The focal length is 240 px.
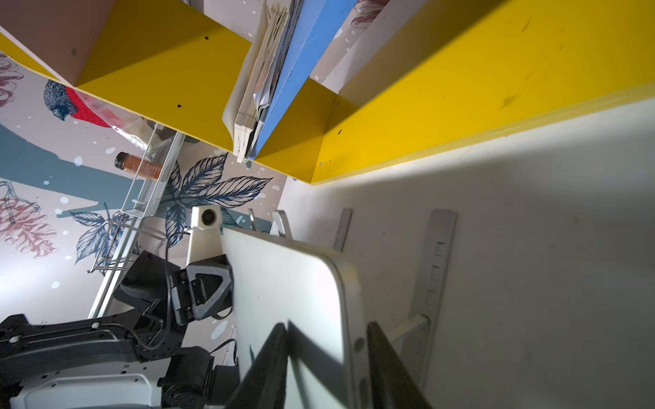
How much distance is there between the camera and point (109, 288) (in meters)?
0.646

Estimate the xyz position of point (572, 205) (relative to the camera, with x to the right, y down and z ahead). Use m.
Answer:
(0.127, 0.000, 0.123)

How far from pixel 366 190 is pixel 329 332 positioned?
9.77 inches

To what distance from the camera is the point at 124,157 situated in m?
0.598

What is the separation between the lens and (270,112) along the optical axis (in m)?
0.237

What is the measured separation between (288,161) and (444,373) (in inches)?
15.69

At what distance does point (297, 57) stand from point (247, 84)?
0.599 ft

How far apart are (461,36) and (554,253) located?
19.3 cm

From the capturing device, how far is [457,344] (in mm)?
153

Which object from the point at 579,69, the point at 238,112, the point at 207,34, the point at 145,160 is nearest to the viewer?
the point at 579,69

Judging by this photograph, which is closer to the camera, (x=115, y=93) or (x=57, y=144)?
(x=115, y=93)

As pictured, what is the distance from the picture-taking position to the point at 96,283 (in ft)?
2.143

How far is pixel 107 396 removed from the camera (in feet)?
1.225

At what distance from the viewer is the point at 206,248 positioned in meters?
0.335

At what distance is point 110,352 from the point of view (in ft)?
1.170

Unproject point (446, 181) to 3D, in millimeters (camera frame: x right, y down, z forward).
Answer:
(100, -18, 198)

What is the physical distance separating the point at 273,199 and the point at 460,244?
2.406 ft

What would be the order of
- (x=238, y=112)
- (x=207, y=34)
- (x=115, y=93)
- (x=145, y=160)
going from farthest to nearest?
(x=145, y=160) > (x=207, y=34) > (x=115, y=93) > (x=238, y=112)

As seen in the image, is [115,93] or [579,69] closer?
[579,69]

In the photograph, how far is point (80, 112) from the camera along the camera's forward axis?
630mm

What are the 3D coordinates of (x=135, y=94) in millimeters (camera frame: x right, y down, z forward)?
(-306, -164, 370)

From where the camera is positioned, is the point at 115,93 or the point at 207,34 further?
the point at 207,34

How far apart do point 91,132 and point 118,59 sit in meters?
0.431
